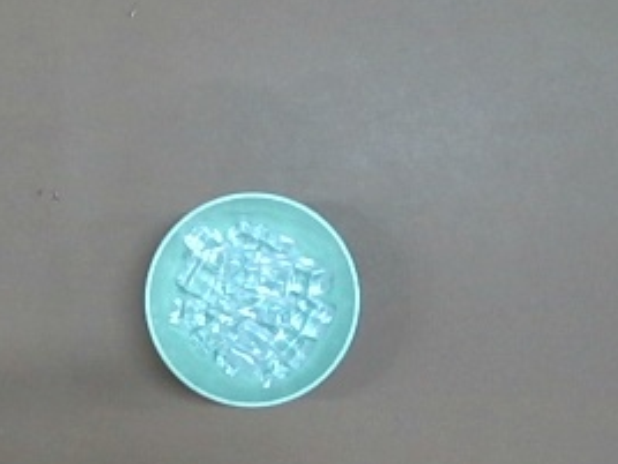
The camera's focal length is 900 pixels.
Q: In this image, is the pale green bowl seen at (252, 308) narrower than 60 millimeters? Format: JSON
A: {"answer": false}
